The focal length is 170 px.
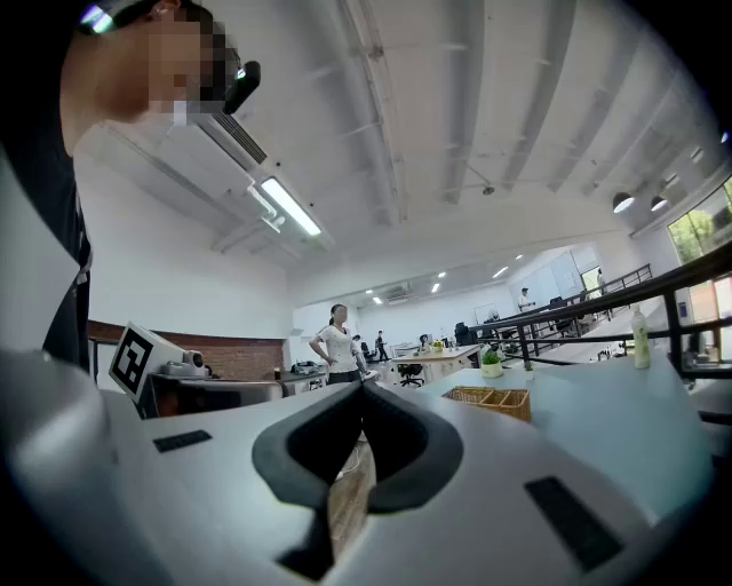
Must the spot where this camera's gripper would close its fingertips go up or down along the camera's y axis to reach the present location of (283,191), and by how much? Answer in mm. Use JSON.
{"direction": "up", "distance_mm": 1228}

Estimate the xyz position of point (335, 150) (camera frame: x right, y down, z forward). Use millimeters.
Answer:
(-395, -1925, 1851)

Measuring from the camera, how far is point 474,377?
90.8cm

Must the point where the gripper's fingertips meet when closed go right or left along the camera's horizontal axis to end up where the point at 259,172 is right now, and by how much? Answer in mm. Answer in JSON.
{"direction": "left", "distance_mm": 1211}

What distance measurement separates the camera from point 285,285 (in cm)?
378.3

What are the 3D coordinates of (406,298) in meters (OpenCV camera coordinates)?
(1.305, 0.029, 5.448)

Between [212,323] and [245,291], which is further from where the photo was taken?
[245,291]

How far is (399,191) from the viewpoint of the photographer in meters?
2.570

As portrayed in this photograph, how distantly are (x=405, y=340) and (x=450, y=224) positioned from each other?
146.13 inches

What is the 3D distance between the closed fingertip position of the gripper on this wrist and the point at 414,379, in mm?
3746

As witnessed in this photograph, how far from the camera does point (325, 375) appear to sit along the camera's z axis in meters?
2.313

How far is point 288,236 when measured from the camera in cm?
282.2

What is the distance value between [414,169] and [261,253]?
322.6 cm

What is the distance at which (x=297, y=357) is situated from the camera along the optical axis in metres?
3.557

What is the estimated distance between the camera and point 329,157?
192.6 centimetres

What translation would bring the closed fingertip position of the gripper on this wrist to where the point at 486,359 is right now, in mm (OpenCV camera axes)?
(699, 306, 735)

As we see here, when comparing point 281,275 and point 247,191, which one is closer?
point 247,191

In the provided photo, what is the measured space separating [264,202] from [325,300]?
2297mm

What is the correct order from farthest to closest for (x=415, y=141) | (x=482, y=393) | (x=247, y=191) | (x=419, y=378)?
(x=419, y=378)
(x=415, y=141)
(x=247, y=191)
(x=482, y=393)

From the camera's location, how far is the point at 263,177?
1.618m

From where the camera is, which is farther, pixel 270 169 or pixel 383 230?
pixel 383 230

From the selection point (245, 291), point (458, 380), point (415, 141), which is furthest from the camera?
point (245, 291)

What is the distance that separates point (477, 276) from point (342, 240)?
432.1cm

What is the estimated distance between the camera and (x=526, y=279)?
4.529 m

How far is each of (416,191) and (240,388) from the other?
356.2 cm

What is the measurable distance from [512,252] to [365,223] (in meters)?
3.085

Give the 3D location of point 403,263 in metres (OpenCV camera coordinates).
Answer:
(0.718, -0.644, 3.248)
